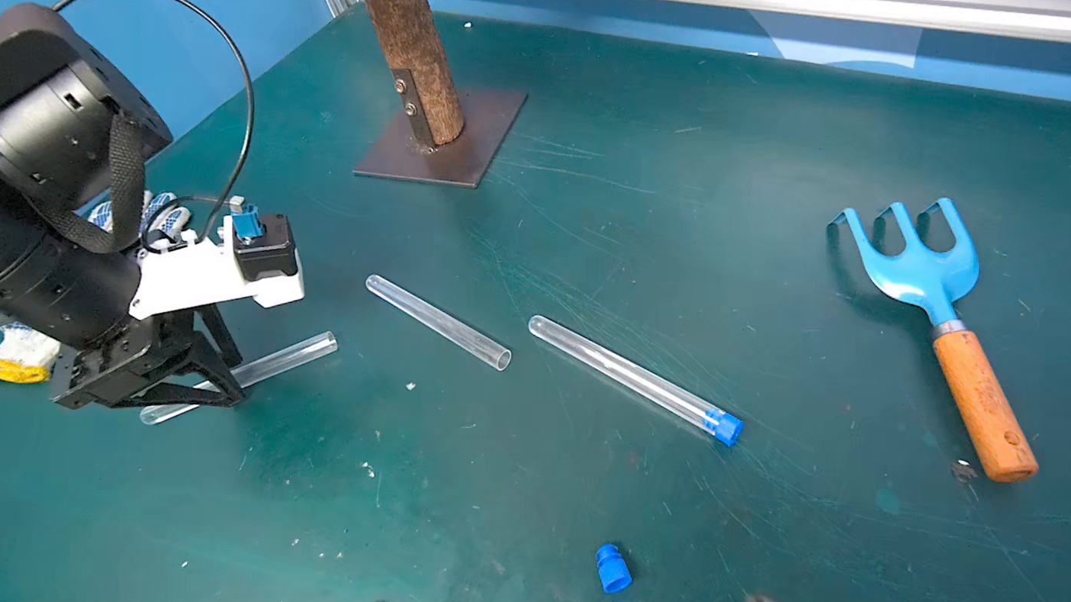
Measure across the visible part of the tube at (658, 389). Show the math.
Actual size ~ 16.7 cm
Endpoints: (532, 317), (739, 435)
Size in the image = sqrt((739 - 532)**2 + (435 - 317)**2) = 238 px
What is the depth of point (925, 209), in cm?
38.5
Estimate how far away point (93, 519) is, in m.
0.358
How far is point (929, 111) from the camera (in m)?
0.453
